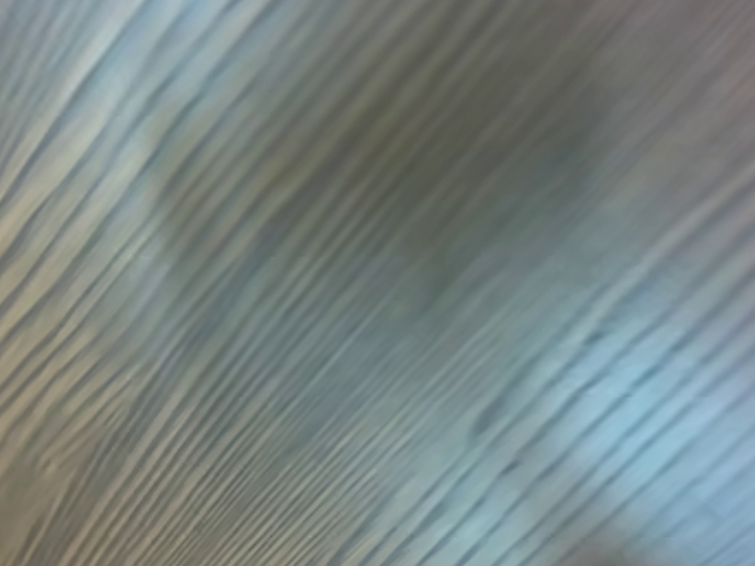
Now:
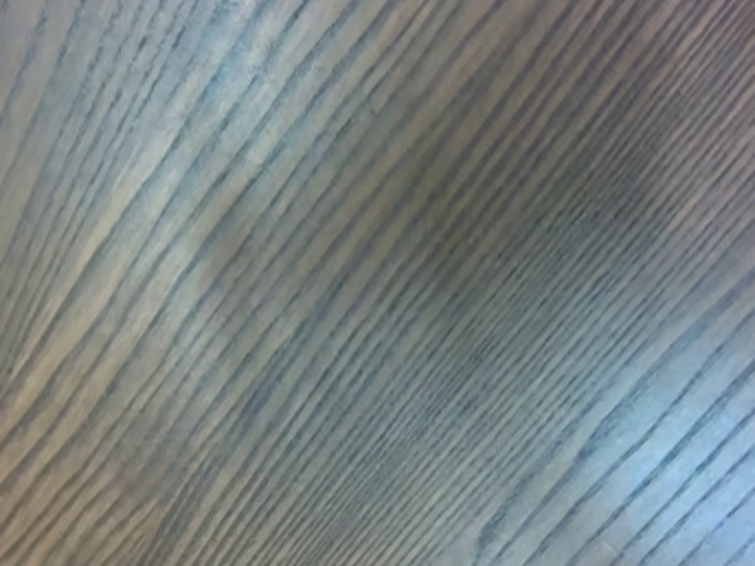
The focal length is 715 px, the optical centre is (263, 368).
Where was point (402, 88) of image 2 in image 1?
out of view
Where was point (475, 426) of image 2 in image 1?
[484, 302]
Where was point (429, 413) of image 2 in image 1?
[437, 285]
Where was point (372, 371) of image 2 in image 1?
[381, 236]
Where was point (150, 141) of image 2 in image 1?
out of view
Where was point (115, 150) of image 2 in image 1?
out of view
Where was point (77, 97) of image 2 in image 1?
out of view
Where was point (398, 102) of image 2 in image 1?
out of view
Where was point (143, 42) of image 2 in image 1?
out of view
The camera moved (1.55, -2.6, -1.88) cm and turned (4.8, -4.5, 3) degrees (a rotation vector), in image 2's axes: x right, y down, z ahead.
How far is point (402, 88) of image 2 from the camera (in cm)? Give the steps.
Same point in image 1: out of view, so can't triangulate
Estimated depth ≈ 20.9 cm
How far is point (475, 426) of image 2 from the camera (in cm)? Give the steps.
Same point in image 1: (484, 302)
Lens distortion: small
Corrected for the turn = (484, 302) rotated by (-4.8, 4.5, -3) degrees = (544, 348)
Disparity in y = 348 - 426 = -78 px
Pixels from centre = 348 - 368 = -20 px
Depth = (focal length * move down - pixels from centre * move ahead) / disparity = (715 * (-2.6) - (-20) * (-1.88)) / (-78) = (-1859 - 37.6) / (-78) = -1896.6 / (-78) = 24.3 cm
